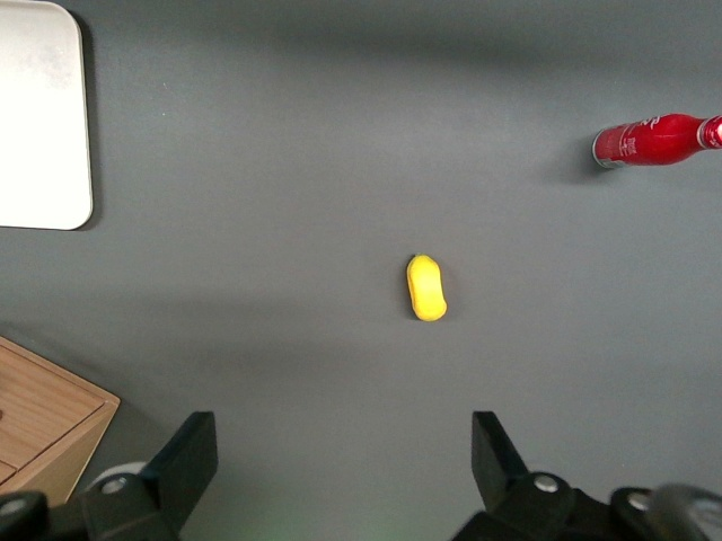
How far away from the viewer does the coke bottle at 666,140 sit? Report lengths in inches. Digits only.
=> 16.8
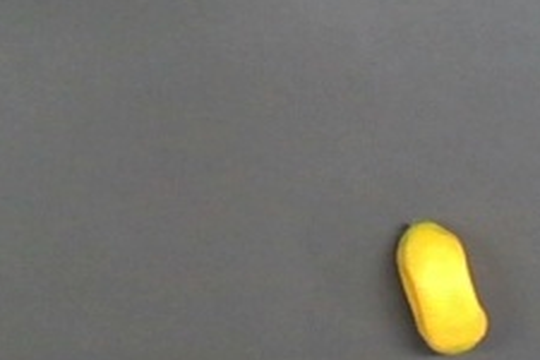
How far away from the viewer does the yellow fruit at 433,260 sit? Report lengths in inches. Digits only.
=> 22.0
